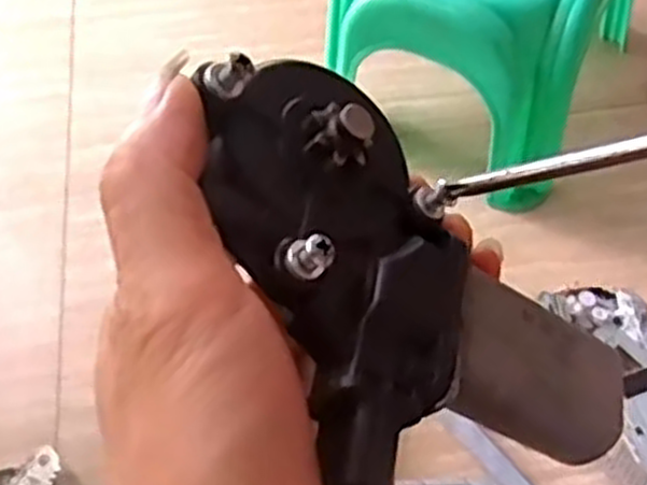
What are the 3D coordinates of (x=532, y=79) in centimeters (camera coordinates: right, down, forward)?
(19.9, -15.6, 79.6)

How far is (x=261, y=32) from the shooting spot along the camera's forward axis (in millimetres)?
1030

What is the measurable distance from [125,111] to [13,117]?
0.519 ft

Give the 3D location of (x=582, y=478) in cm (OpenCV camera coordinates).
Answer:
(22.3, 20.2, 73.3)

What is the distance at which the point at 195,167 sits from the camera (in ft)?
0.661

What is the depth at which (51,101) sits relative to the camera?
104.3 cm

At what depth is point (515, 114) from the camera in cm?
81.2

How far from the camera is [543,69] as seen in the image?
796mm

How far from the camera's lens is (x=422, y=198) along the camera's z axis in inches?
9.40

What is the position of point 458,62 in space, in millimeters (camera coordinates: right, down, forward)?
(127, -170, 796)

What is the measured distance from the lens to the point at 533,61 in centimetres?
78.8

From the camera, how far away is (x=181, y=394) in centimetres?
18.1

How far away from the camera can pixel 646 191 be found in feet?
3.020

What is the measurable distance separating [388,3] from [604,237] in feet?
1.123

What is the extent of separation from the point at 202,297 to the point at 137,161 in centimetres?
3.4

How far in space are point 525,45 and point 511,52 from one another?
0.015m

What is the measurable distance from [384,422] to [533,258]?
0.712m

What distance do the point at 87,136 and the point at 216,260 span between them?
33.10 inches
